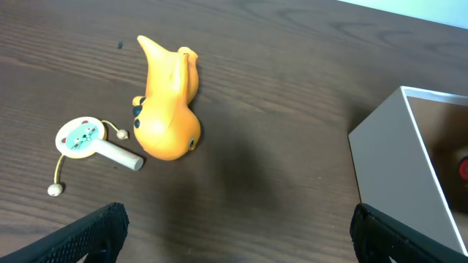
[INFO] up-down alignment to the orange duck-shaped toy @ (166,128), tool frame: down 24 mm
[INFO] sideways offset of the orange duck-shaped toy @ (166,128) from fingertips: left 65 mm
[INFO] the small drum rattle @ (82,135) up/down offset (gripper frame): down 47 mm
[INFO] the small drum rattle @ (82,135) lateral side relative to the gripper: left
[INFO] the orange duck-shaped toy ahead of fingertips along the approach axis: 131 mm
